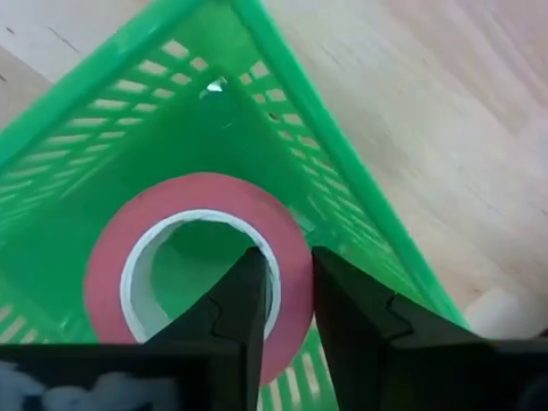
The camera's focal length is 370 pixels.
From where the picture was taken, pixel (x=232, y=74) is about 5 inches away.
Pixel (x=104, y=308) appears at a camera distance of 4 inches.
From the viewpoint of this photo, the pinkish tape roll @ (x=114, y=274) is 4 inches away.
